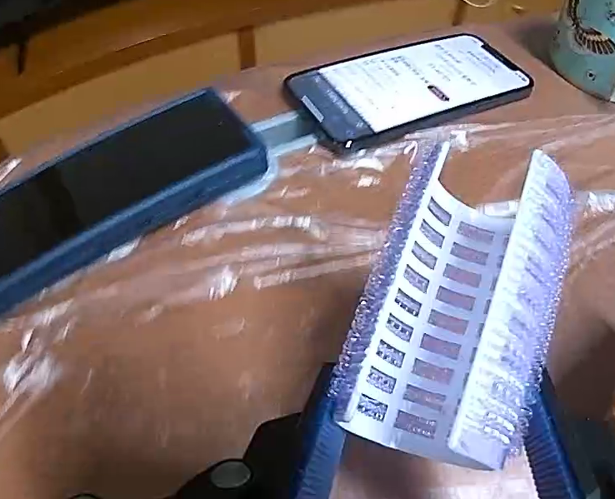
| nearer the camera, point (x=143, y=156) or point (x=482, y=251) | Point (x=482, y=251). |
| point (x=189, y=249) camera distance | 0.217 m. |
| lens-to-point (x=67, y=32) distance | 0.964 m. |
